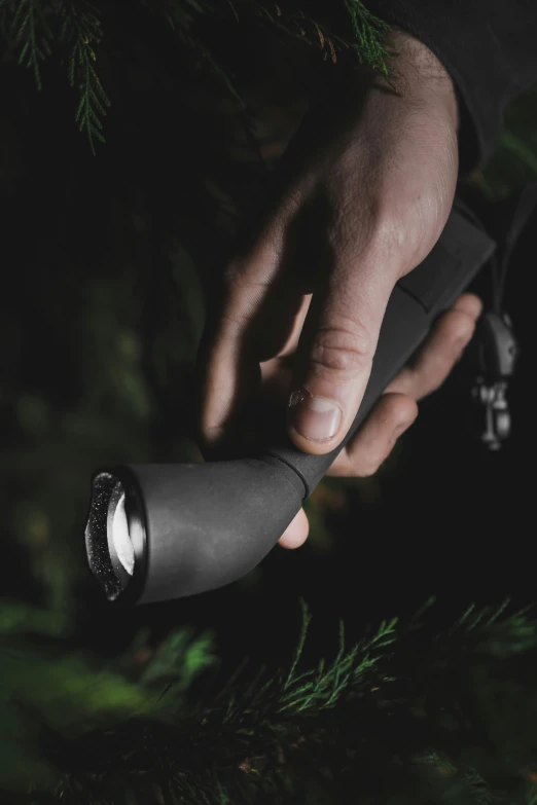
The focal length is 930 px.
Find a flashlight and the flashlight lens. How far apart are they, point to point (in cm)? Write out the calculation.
Flashlight: pixel (261, 486), depth ≈ 27.0 cm
Flashlight lens: pixel (114, 535), depth ≈ 26.8 cm
Offset in the image plane ≈ 4.5 cm
Depth offset = 27.0 − 26.8 = 0.2 cm
Straight-line distance = √(offset in the image plane² + depth offset²) = √(4.5² + 0.2²) = 4.5 cm
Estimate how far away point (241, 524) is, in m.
0.258
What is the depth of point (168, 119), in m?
0.357
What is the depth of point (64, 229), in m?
0.385
